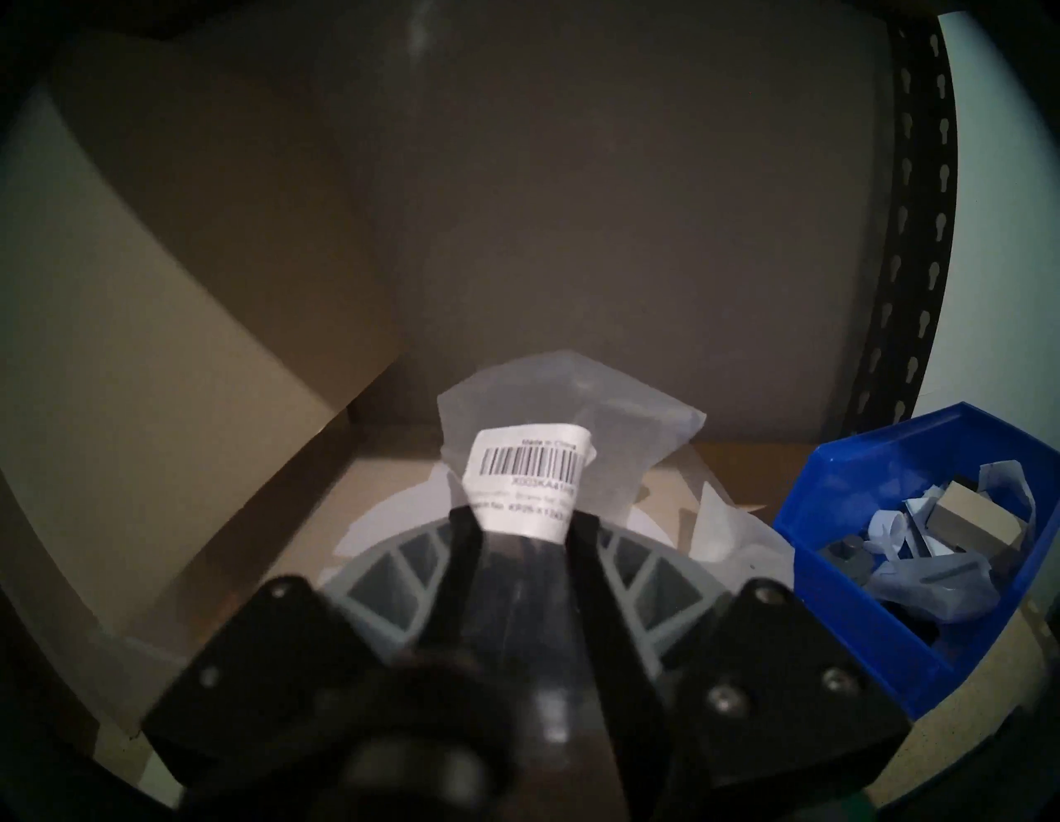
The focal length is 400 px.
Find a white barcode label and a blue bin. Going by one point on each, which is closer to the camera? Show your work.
White barcode label: at (524, 469), depth: about 11.5 cm
Blue bin: at (859, 475), depth: about 17.5 cm
Comparison: 11.5 < 17.5
Closer: white barcode label
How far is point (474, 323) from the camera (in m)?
0.312
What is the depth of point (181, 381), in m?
0.104
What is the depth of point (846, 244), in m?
0.274
